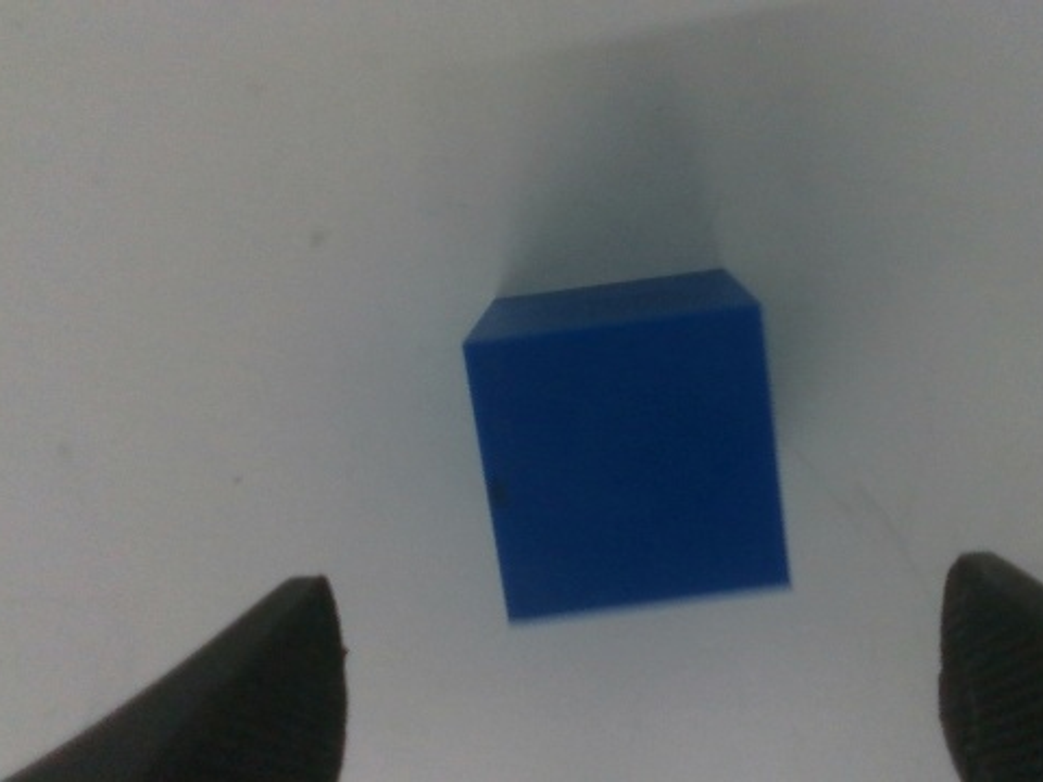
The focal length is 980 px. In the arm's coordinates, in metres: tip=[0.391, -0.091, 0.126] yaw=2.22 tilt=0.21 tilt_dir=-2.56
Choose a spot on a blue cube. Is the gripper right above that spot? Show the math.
Blue cube: pixel (624, 446)
Where the gripper would land: (645, 515)
Error right in the image ≈ -0.004 m
Error up in the image ≈ 0.012 m
Image right, in the arm's axes = (cos(yaw), sin(yaw)) = (cos(2.22), sin(2.22)) = (-0.605, 0.797)
Image up, in the arm's axes = (-sin(yaw), cos(yaw)) = (-0.797, -0.605)
Move = error right × image right + error up × image up = -0.004 × (-0.605, 0.797) + 0.012 × (-0.797, -0.605) = (-0.007, -0.010) m
Target = tip + move = (0.391, -0.091) + (-0.007, -0.010) = (0.384, -0.101) m
Distance to move = √((-0.007)² + (-0.010)²) = 0.012 m
Lined up (within 0.02 m)? 0.012 < 0.02, so yes
